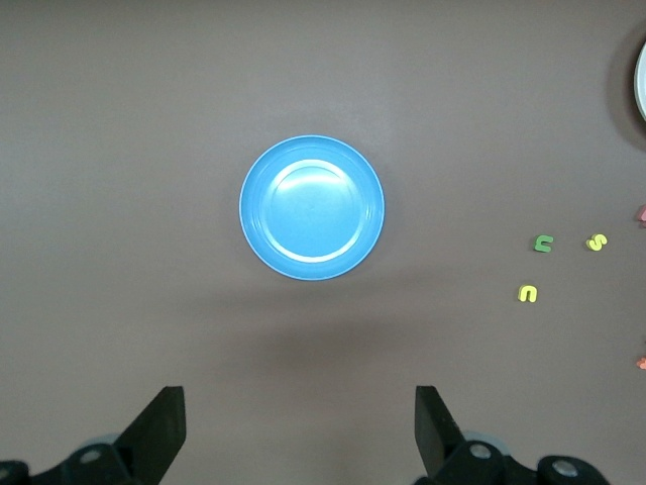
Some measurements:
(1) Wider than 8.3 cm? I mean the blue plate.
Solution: Yes.
